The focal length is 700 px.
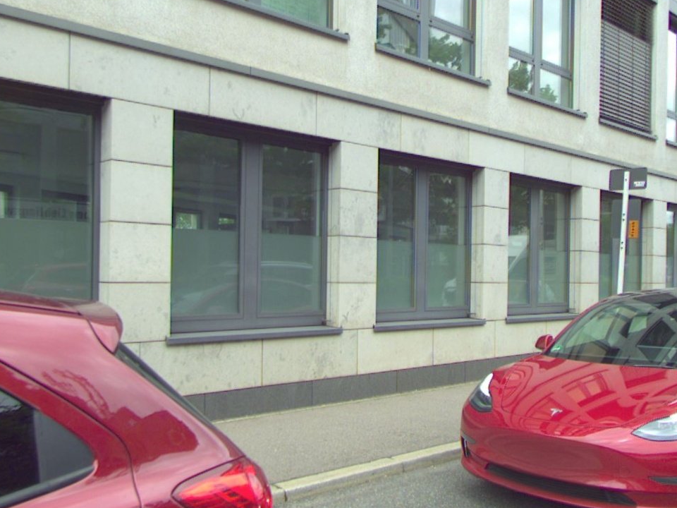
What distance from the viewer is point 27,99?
5.53 metres

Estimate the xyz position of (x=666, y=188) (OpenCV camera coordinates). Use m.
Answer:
(6.12, -1.16, 13.53)

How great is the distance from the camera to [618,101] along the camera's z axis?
485 inches

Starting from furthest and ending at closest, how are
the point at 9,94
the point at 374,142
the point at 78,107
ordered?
the point at 374,142 → the point at 78,107 → the point at 9,94

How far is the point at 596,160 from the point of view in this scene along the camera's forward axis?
461 inches

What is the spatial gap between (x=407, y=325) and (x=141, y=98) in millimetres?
4031

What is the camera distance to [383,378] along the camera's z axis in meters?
8.11

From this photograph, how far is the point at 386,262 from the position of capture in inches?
335

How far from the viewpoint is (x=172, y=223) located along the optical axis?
20.3ft

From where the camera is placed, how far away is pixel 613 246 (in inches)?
496

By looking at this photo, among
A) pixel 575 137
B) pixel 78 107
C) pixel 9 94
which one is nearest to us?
pixel 9 94

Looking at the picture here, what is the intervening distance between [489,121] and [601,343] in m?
4.25

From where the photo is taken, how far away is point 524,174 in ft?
34.5

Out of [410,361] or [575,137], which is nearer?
[410,361]

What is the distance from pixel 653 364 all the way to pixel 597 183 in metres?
7.37

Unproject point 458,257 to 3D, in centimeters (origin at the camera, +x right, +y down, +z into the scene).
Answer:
(160, 5, 954)

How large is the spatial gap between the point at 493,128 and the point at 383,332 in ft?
10.9

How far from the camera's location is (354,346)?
7786 mm

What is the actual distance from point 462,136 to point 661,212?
6115 millimetres

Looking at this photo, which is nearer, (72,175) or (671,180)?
(72,175)

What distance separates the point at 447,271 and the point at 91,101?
513cm

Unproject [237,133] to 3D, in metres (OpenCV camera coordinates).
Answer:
(-1.01, -1.14, 6.92)
